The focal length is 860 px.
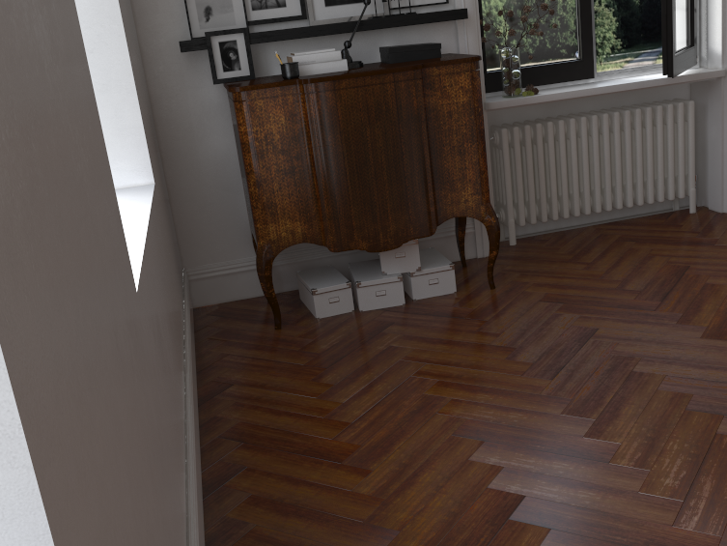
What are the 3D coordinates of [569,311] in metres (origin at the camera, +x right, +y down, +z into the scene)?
(0.99, 0.19, 4.06)

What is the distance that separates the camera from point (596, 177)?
17.3 feet

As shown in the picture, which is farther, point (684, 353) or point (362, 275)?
point (362, 275)

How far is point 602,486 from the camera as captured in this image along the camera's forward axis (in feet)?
8.52

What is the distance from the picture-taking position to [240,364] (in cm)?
394

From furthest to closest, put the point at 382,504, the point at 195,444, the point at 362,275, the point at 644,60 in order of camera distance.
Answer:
the point at 644,60
the point at 362,275
the point at 195,444
the point at 382,504

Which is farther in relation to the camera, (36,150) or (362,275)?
(362,275)

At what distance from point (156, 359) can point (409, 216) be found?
2149mm

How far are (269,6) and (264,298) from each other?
62.0 inches

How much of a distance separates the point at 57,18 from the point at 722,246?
4069 mm

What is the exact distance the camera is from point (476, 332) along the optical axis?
3948 mm

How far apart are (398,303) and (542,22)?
6.58ft

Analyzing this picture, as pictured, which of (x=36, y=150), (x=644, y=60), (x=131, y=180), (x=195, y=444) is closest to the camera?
(x=36, y=150)

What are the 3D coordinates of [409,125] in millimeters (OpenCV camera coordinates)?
(224, -711, 4121)

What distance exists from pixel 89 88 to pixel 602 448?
6.36ft

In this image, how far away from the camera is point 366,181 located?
4148 mm

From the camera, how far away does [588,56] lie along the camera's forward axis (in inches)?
205

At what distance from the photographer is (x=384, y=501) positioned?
2684mm

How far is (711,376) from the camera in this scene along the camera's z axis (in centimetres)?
321

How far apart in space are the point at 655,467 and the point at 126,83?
8.14 feet

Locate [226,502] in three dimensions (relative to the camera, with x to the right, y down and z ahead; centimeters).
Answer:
(-44, 75, 280)

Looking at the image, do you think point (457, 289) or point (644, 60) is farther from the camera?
point (644, 60)

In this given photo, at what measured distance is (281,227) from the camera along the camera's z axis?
4.18 metres
